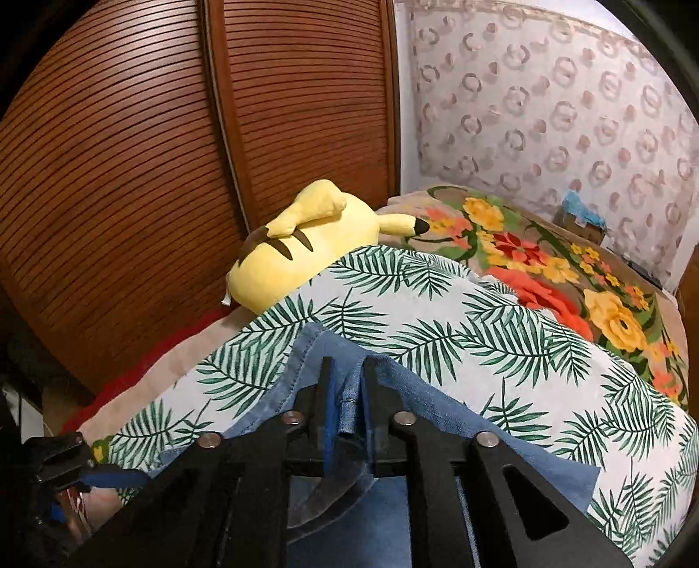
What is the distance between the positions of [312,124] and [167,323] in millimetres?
696

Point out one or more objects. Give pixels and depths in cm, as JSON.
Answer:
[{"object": "floral blanket", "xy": [546, 262], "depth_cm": 83.3}, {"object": "Pikachu plush", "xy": [306, 244], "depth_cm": 57.9}]

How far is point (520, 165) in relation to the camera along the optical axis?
1295mm

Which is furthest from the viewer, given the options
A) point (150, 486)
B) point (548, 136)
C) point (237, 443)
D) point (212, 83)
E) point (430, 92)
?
point (430, 92)

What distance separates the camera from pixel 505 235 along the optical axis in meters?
0.968

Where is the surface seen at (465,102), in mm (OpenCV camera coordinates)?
(801, -1291, 1271)

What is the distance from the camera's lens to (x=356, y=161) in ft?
2.860

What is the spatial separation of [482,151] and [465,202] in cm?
62.1

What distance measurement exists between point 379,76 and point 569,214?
137.6 cm

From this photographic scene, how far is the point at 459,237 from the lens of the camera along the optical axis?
0.947 metres

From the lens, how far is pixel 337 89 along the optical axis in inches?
26.00

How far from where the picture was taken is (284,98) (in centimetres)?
56.6

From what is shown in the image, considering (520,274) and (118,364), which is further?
(520,274)

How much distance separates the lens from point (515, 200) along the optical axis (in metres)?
1.449

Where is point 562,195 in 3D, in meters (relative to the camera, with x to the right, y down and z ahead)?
(1.373, -0.671, 1.189)

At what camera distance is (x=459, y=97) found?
4.179 feet

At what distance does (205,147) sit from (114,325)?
49.3 centimetres
